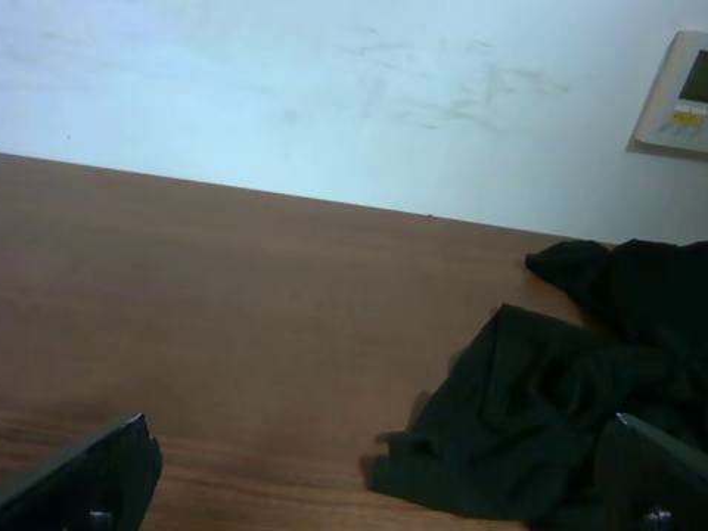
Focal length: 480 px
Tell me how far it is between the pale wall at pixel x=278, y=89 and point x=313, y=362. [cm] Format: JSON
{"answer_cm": 34.7}
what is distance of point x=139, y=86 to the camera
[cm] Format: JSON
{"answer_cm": 56.3}
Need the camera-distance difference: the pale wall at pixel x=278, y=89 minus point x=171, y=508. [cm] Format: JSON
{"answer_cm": 31.0}
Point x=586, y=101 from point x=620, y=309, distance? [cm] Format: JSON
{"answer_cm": 26.6}
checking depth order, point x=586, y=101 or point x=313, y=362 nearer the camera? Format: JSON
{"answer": "point x=313, y=362"}
